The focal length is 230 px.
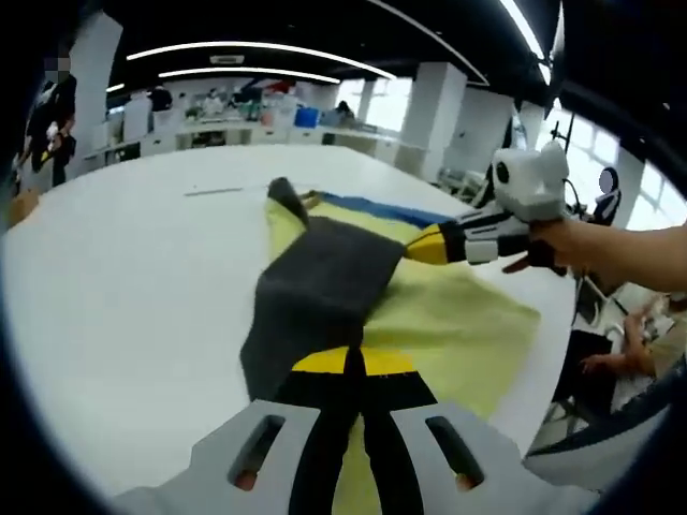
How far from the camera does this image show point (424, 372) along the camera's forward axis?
16.0 centimetres

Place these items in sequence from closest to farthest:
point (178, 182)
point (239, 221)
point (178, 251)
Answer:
point (178, 251) → point (239, 221) → point (178, 182)

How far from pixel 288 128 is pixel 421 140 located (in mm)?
2460

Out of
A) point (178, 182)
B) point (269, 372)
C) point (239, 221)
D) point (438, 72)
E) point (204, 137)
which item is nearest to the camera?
point (269, 372)

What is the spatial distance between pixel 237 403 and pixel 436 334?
0.176 m

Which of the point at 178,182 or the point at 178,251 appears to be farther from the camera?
the point at 178,182

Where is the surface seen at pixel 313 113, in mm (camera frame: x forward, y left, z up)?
(2159, 432, 1550)

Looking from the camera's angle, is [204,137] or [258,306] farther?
[204,137]

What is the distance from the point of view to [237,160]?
1.984 ft

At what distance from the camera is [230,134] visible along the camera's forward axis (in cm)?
375.8

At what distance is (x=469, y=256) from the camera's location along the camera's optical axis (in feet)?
0.662

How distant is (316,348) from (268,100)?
614.7 centimetres

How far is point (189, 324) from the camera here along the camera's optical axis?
15.2cm

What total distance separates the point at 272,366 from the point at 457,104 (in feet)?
15.253

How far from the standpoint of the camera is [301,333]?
164 millimetres

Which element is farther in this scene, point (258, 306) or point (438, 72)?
point (438, 72)

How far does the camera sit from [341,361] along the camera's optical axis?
0.096 metres

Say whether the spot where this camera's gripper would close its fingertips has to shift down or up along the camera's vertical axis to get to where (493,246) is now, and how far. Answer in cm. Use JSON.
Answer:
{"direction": "up", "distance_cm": 5.7}

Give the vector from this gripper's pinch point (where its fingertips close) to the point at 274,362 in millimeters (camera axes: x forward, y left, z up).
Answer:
(17, 53, -27)

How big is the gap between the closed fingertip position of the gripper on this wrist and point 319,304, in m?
0.059

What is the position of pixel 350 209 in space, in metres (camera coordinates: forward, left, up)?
(0.400, 0.004, 0.077)

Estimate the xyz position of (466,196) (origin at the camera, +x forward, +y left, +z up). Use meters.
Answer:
(2.343, -1.309, 0.647)

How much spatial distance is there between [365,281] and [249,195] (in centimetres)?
30.6

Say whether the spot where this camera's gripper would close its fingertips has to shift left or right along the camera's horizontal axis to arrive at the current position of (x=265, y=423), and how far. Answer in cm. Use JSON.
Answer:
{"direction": "left", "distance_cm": 2.4}

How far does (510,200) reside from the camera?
0.183 metres

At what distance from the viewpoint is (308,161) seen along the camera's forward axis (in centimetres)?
69.3

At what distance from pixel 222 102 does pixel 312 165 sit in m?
5.508
